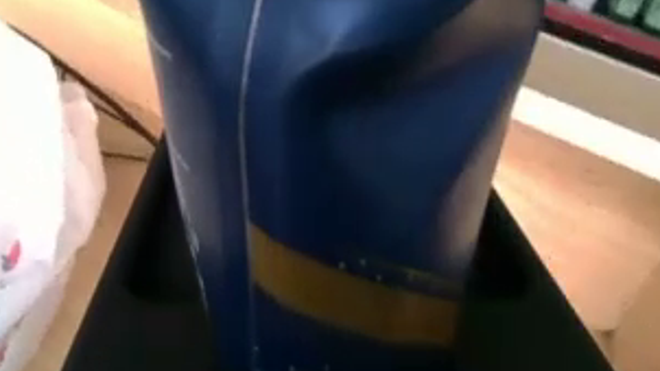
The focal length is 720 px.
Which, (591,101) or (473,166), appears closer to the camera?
(473,166)

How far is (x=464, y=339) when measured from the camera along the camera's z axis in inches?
3.15

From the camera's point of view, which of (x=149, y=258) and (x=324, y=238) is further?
(x=149, y=258)

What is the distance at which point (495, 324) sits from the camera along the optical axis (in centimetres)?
8.2

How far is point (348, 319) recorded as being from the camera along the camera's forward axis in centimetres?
6.6

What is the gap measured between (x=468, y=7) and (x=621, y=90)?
39.2 centimetres

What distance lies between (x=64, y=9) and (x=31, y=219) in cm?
27.7

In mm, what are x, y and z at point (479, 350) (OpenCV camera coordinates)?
(15, 17, 79)

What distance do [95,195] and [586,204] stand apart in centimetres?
31.5

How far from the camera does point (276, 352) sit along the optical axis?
0.068 metres

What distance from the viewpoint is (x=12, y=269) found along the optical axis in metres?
0.367

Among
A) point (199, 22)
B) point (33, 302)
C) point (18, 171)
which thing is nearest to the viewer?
point (199, 22)

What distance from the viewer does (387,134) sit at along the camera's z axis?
5.5 centimetres

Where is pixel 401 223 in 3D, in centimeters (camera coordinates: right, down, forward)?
(0.5, 0.3, 6.1)

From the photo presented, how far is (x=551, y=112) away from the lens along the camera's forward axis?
374 mm

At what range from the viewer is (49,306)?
35.3cm

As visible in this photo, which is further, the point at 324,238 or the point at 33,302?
the point at 33,302

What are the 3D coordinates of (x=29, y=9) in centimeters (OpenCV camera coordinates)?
(-26.6, -15.3, 59.8)

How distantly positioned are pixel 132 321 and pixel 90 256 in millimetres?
385

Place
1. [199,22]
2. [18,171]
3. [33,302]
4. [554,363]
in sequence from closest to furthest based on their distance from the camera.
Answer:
1. [199,22]
2. [554,363]
3. [33,302]
4. [18,171]

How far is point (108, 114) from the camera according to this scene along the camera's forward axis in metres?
0.570
